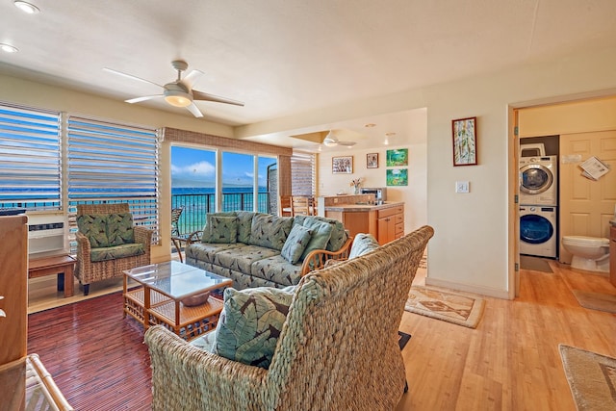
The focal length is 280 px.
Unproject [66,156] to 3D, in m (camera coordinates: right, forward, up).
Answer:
(-3.05, 3.58, 0.62)

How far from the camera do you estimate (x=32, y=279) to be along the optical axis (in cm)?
316

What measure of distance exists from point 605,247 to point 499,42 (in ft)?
10.4

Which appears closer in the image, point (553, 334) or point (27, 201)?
point (553, 334)

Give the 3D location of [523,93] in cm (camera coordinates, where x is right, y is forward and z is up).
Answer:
(214, 281, 111)

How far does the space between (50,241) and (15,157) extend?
1010mm

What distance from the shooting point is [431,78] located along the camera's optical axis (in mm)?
3086

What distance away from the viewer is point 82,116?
3.68 meters

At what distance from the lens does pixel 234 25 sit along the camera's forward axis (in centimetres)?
212

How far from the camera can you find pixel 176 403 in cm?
103

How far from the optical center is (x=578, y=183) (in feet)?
13.5

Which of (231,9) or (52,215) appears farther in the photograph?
(52,215)

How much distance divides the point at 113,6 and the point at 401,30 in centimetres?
204

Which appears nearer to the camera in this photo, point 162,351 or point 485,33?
point 162,351

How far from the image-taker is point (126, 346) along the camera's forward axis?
2102 mm

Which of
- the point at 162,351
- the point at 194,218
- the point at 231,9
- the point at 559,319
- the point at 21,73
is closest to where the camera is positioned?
the point at 162,351

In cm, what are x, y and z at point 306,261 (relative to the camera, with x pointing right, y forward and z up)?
(-1, 247, -49)

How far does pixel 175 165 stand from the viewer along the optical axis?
15.4ft

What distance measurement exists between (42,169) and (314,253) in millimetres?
3476

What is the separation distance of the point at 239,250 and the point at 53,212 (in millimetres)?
2362

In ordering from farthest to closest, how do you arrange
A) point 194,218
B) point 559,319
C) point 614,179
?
point 194,218
point 614,179
point 559,319

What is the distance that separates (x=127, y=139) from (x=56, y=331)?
9.16 feet

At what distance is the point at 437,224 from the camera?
334 cm
